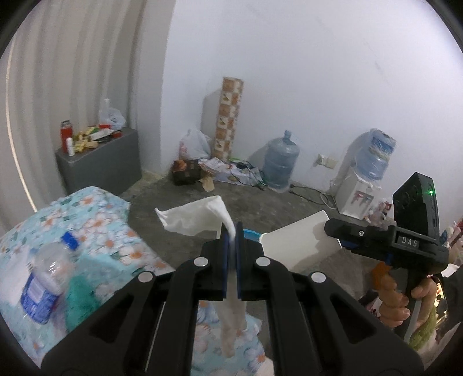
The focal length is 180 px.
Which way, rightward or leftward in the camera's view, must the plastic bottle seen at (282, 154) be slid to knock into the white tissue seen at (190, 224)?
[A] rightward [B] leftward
B
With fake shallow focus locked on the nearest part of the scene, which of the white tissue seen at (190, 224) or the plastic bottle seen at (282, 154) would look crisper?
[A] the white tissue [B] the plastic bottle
A
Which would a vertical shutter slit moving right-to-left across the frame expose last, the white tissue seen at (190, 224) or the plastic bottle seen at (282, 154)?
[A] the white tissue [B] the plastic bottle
A
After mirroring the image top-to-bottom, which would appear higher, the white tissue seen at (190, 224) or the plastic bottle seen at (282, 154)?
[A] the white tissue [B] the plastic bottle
A
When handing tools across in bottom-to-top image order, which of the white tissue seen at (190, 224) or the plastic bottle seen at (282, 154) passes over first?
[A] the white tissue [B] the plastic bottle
A
